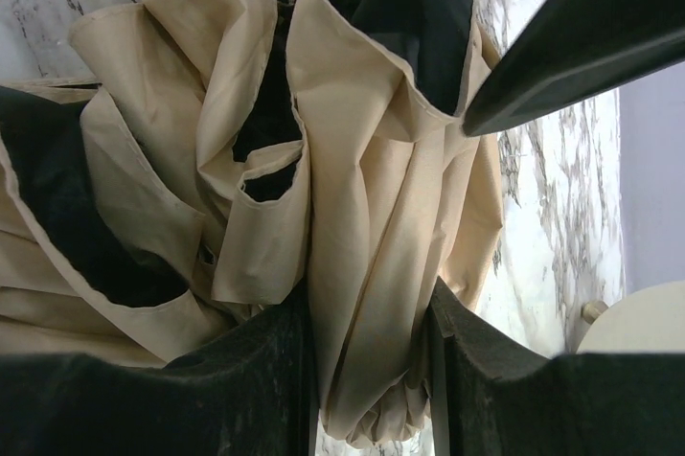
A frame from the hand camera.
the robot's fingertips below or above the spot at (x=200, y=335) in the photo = above
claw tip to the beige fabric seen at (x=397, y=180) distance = 6 centimeters
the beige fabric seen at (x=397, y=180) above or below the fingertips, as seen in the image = above
